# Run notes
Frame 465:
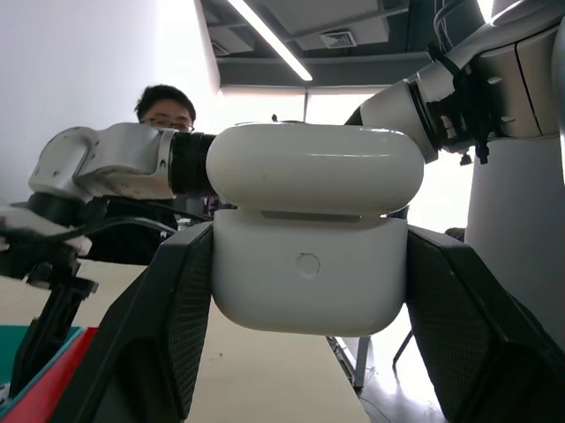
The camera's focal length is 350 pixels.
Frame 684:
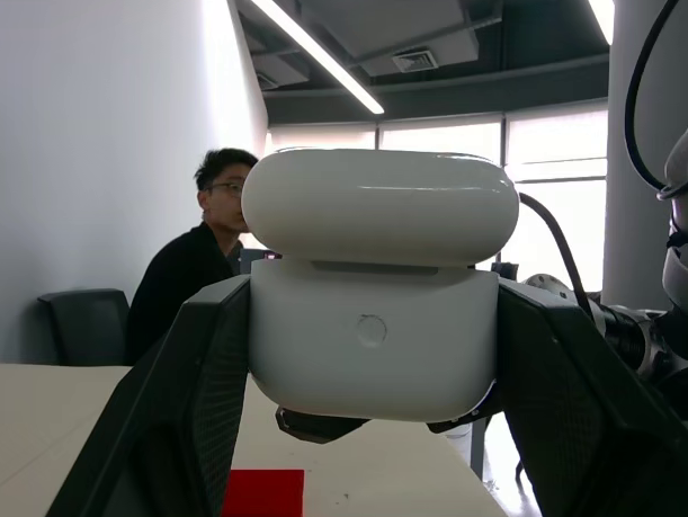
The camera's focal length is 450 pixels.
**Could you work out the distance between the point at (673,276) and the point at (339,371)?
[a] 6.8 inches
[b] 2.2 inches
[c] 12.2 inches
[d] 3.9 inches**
[c] 12.2 inches

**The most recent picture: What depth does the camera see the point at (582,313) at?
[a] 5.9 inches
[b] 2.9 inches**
[b] 2.9 inches

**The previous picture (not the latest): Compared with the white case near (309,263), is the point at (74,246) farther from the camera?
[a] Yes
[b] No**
[a] Yes

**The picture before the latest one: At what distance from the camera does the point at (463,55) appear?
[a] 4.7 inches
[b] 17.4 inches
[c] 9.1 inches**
[c] 9.1 inches

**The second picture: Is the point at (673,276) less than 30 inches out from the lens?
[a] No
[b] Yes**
[b] Yes

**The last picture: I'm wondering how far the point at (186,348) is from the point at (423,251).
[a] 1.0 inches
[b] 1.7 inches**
[b] 1.7 inches

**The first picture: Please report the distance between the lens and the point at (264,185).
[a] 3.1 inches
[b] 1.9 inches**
[a] 3.1 inches

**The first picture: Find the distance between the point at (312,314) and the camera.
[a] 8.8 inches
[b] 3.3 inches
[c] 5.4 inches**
[b] 3.3 inches

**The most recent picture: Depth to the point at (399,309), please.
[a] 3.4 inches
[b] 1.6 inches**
[a] 3.4 inches

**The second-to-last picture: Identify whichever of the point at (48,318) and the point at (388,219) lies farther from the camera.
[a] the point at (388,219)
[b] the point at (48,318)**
[b] the point at (48,318)

